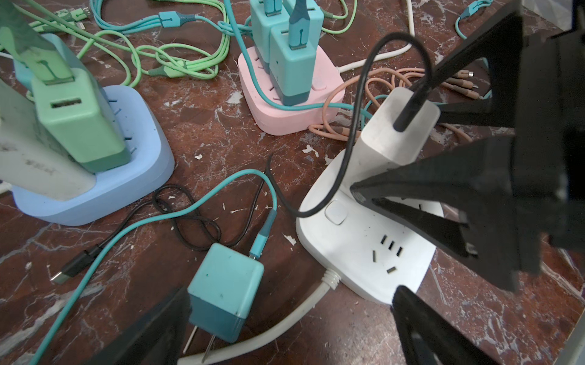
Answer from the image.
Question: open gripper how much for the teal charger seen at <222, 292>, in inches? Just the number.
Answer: 1.6

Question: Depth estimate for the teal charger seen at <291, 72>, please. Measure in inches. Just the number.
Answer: 6.3

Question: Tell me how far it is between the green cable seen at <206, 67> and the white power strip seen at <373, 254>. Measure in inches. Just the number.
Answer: 9.7

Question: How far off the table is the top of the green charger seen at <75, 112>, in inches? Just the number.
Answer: 3.3

